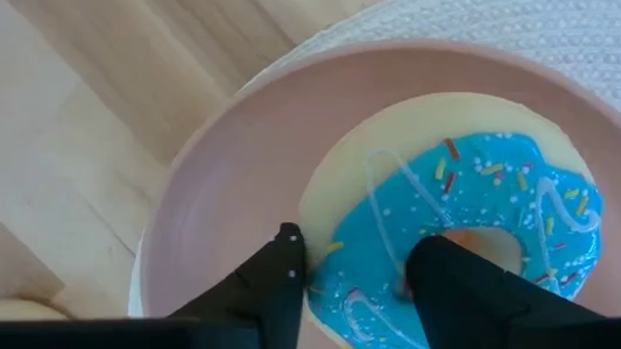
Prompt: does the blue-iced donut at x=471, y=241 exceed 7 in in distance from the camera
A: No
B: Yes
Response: A

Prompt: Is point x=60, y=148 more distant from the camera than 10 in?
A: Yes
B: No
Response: B

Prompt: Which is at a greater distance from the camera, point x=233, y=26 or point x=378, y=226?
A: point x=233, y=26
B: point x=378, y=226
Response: A

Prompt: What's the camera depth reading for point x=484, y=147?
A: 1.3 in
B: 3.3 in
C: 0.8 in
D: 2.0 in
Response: B

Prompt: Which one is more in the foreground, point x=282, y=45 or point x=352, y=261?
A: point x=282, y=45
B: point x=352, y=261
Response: B

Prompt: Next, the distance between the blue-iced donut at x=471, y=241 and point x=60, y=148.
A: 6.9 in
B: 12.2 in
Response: A

